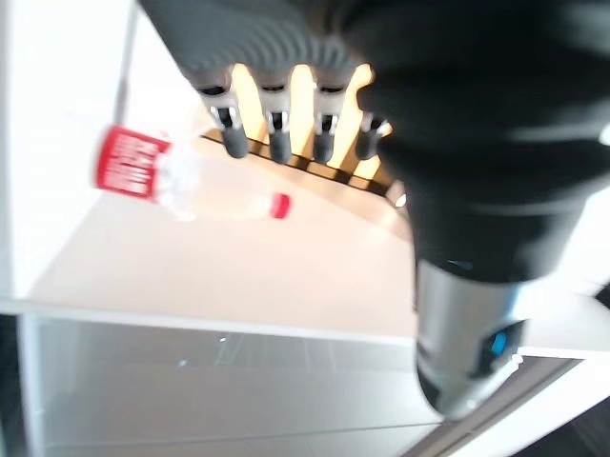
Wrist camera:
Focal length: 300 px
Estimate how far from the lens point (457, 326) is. about 0.097 meters
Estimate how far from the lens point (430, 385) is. about 0.126 meters
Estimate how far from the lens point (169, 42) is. about 0.080 meters
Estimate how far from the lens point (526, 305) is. about 0.085 meters
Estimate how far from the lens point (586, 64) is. about 0.045 meters
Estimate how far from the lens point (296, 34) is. about 0.072 meters
